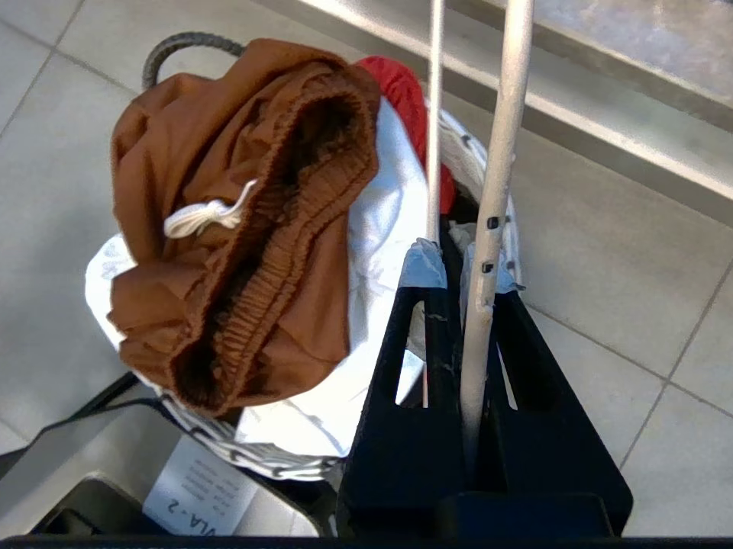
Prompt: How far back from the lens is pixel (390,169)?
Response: I'd say 402 mm.

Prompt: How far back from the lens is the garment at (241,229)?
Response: I'd say 307 mm.

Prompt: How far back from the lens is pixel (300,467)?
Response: I'd say 407 mm.

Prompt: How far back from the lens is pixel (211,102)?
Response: I'd say 337 mm.

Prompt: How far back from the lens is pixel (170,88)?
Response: I'd say 430 mm.

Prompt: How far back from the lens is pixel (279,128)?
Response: I'd say 308 mm.

